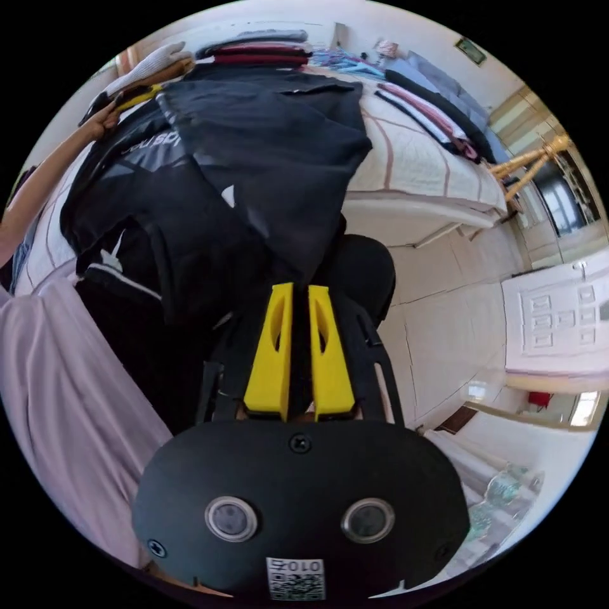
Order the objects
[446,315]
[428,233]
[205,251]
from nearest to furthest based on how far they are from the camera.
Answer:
[205,251]
[428,233]
[446,315]

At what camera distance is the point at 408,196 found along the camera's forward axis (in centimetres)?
28.8

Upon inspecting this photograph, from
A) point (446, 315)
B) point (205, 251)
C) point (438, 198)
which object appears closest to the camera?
point (205, 251)

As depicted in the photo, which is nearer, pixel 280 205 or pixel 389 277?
pixel 280 205

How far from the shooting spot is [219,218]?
0.149m

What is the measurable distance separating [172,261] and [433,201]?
508 mm

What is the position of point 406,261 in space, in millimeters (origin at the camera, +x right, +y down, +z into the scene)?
(536, -252, 831)

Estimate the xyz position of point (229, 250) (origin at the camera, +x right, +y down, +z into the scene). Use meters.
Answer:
(-0.072, -0.057, 0.158)

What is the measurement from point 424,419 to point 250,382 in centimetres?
111.6

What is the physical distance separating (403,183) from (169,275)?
400mm

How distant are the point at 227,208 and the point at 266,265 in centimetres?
7.2

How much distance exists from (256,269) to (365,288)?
0.124 m

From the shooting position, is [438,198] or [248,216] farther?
[438,198]

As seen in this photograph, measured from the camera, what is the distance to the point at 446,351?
808 millimetres

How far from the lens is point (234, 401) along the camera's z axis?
0.193 feet

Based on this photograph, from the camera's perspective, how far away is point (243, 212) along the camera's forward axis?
0.150m

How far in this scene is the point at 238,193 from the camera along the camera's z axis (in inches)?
5.72

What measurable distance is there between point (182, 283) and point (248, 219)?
3.46 inches

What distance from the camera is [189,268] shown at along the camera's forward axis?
0.146 m

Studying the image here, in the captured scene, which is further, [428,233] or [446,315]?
[446,315]

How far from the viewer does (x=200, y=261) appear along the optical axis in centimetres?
15.0

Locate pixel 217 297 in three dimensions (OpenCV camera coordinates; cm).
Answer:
(-8.9, -1.2, 16.8)

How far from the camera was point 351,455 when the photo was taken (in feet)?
0.135
